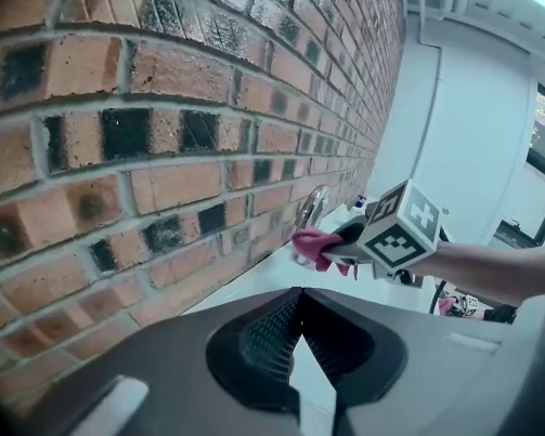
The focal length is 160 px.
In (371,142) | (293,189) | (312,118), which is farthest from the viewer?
(371,142)

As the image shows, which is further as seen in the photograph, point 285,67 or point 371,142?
point 371,142

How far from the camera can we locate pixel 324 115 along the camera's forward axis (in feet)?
1.122

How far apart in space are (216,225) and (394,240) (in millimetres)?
241

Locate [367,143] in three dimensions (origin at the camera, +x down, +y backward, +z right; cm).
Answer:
(-45.1, -81.5, 55.6)

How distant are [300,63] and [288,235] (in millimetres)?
413

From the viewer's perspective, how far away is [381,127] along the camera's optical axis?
1003 millimetres

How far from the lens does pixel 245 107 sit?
19.5 cm

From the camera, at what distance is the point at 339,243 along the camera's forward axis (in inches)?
10.11

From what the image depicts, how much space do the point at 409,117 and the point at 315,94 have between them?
144.5 centimetres

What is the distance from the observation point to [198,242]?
239 millimetres

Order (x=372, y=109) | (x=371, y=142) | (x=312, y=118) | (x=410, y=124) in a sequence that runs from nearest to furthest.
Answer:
1. (x=312, y=118)
2. (x=372, y=109)
3. (x=371, y=142)
4. (x=410, y=124)

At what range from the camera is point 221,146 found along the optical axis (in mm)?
200

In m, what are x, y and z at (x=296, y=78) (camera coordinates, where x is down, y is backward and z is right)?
(-0.240, -0.226, 0.033)

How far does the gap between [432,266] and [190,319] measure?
0.804 ft

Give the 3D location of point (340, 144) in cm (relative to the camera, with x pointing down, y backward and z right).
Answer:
(-25.4, -49.5, 22.7)

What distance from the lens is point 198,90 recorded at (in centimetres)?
14.3

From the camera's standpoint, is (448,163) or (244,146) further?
(448,163)

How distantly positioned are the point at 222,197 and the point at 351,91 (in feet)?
1.637

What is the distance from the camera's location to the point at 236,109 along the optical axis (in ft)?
0.615

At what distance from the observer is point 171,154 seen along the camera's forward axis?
0.158 m

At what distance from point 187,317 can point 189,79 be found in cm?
20.1

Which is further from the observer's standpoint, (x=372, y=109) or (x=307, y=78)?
(x=372, y=109)
